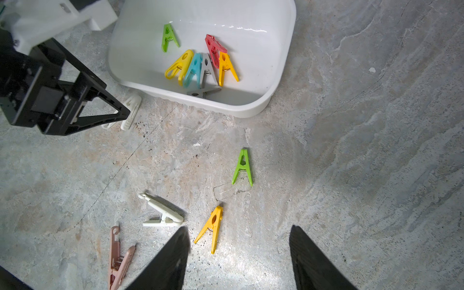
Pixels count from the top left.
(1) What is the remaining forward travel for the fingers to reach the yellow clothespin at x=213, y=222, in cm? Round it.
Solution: 9 centimeters.
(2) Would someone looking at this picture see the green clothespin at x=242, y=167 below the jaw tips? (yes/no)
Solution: No.
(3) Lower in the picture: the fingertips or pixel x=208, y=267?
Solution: Pixel x=208, y=267.
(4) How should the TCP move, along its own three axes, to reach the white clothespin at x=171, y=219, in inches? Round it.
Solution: Left 4 inches, down 4 inches, forward 4 inches.
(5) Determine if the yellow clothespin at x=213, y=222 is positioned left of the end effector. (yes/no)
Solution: Yes.
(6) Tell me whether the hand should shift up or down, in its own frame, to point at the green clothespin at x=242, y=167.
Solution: Down.
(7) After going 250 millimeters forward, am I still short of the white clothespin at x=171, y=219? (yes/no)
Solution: No.
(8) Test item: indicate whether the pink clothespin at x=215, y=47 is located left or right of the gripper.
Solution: Left.
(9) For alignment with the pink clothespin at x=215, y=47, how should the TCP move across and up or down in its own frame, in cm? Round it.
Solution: Left 4 centimeters, up 10 centimeters.
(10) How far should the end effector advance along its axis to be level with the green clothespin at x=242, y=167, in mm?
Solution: 128 millimeters.
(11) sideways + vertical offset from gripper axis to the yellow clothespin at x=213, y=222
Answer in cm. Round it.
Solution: Left 3 centimeters, down 10 centimeters.
